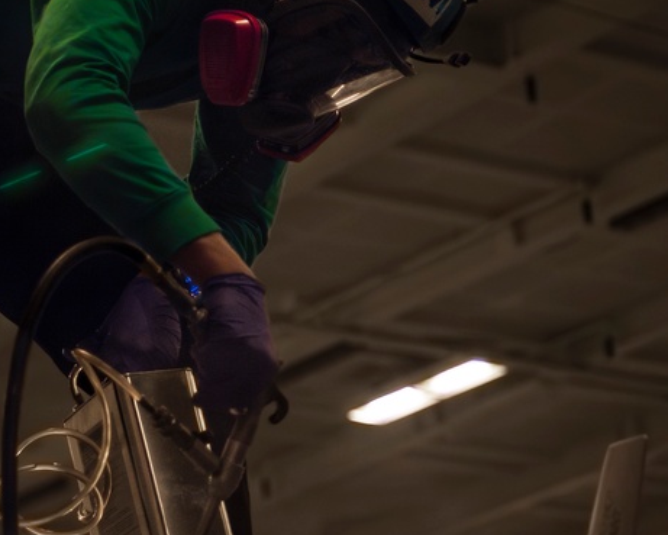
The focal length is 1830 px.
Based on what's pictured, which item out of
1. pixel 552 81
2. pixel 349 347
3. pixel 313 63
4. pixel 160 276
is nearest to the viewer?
pixel 160 276

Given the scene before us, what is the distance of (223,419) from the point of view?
2927 mm

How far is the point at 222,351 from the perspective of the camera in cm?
249

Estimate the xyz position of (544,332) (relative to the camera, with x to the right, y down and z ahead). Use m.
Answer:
(1.71, 0.53, 14.97)

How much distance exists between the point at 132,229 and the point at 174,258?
0.23 feet

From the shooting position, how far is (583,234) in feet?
42.9

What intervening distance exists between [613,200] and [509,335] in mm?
2638

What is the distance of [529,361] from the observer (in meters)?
14.9

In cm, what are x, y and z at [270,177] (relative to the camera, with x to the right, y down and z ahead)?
(-11, -16, 327)

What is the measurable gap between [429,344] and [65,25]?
471 inches

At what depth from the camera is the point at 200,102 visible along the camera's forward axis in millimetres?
3265

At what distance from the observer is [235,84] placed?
2.84m

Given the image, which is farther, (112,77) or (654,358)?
(654,358)

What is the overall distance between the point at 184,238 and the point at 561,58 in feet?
28.9

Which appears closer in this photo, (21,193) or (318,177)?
(21,193)

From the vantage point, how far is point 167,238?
8.23 ft

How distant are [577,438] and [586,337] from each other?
242cm

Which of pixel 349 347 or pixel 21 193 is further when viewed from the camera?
pixel 349 347

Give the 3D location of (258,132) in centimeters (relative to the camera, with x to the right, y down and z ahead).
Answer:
(-13, -22, 303)

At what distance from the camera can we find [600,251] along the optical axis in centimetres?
1354

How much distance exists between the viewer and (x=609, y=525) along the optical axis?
480cm

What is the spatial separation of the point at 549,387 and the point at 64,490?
4.62 meters

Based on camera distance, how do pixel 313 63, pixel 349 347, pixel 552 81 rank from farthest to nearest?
pixel 349 347
pixel 552 81
pixel 313 63
